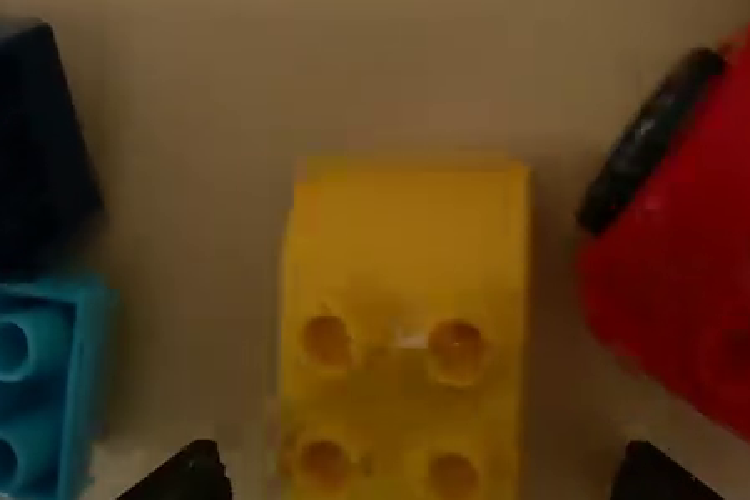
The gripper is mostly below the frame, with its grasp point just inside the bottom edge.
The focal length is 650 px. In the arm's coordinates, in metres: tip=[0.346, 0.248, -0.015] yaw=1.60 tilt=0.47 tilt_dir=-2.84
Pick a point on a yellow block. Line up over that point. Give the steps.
Yellow block: at (405, 418)
Spot straight below the gripper: (418, 479)
Error right in the picture: about 0.000 m
Error up in the picture: about 0.012 m
Picture right, in the arm's axes = (cos(yaw), sin(yaw)) = (cos(1.60), sin(1.60)) = (-0.029, 1.000)
Picture up, in the arm's axes = (-sin(yaw), cos(yaw)) = (-1.000, -0.029)
Move = error right * picture right + error up * picture up = 0.000 * (-0.029, 1.000) + 0.012 * (-1.000, -0.029) = (-0.012, 0.000) m
Target = tip + move = (0.346, 0.248) + (-0.012, 0.000) = (0.334, 0.248) m
Distance to move = sqrt((-0.012)^2 + 0.000^2) = 0.012 m
Already lined up (within 0.02 m)? 0.012 < 0.02, so yes
